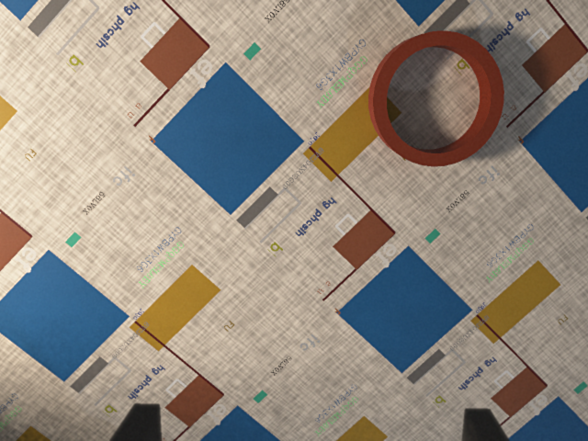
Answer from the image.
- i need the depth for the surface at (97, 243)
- 44.0 centimeters
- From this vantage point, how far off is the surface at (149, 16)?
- 39.9 centimeters
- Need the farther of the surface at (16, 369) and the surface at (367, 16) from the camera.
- The surface at (16, 369)
